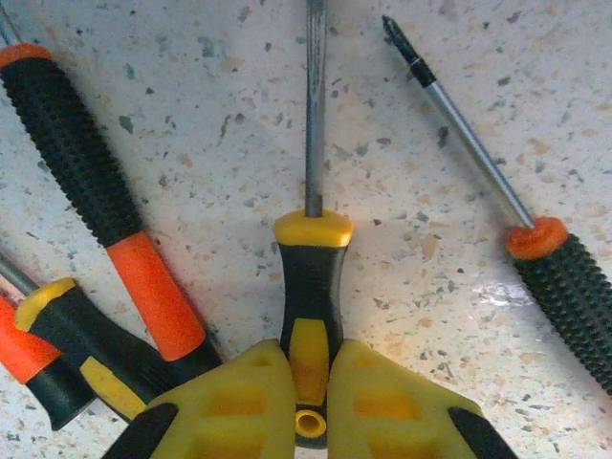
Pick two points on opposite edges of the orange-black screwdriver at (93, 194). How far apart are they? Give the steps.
Physical span: about 1.2 cm
Edges: (74, 206), (122, 178)
Span in the image = sqrt((122 - 74)^2 + (206 - 178)^2) = 56 px
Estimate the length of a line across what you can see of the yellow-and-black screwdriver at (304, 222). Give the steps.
Physical span: about 1.7 cm
Edges: (277, 220), (352, 226)
Span in the image = sqrt((352 - 277)^2 + (226 - 220)^2) = 75 px
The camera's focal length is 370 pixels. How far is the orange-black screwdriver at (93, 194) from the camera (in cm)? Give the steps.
Depth = focal length * physical span / span in the image = 370 * 1.2 / 56 = 7.9 cm
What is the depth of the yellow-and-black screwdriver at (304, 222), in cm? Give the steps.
Depth = focal length * physical span / span in the image = 370 * 1.7 / 75 = 8.4 cm
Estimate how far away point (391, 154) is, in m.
0.081
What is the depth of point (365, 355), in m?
0.082
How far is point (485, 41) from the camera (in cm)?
7.1
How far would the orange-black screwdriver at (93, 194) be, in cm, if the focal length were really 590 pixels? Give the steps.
Depth = focal length * physical span / span in the image = 590 * 1.2 / 56 = 12.6 cm
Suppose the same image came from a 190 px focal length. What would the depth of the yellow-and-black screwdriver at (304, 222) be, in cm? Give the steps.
Depth = focal length * physical span / span in the image = 190 * 1.7 / 75 = 4.3 cm
